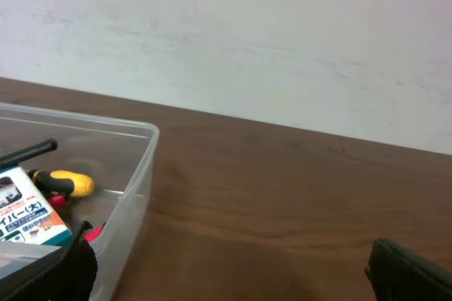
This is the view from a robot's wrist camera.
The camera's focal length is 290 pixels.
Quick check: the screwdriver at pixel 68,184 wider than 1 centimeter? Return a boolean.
True
